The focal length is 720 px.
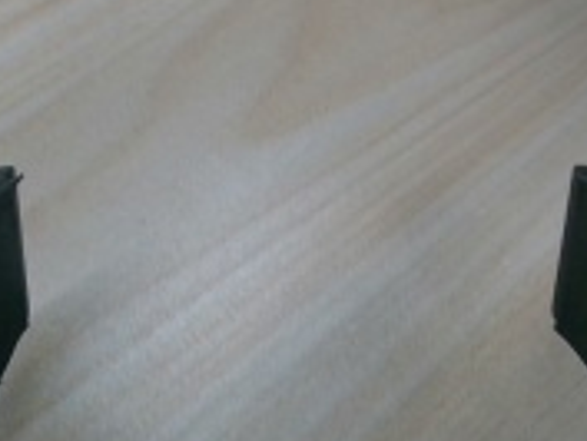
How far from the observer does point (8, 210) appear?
0.291ft

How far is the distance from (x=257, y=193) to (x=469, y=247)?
0.129 feet

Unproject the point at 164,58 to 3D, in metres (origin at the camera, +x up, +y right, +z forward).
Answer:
(0.033, -0.026, 0.142)

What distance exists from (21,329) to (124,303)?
0.055 feet

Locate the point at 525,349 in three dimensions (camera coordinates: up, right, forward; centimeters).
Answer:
(-2.1, 3.8, 12.6)

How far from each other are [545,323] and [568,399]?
0.51 inches

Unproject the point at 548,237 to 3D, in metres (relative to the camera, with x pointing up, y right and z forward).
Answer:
(-0.003, 0.047, 0.137)

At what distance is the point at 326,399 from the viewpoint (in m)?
0.12

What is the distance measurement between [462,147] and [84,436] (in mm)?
87

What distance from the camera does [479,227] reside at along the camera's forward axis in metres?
0.14

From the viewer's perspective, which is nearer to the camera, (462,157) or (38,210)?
(38,210)

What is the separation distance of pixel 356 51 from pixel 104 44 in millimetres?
52

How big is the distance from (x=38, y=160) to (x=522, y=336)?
9.0 centimetres

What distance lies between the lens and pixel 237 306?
120 millimetres

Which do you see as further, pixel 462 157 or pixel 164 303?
pixel 462 157

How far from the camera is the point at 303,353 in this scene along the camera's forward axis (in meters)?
0.12

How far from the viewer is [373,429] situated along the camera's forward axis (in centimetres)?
11.5

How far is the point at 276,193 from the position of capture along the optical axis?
0.431 feet

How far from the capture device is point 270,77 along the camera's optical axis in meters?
0.14

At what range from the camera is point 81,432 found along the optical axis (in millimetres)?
107
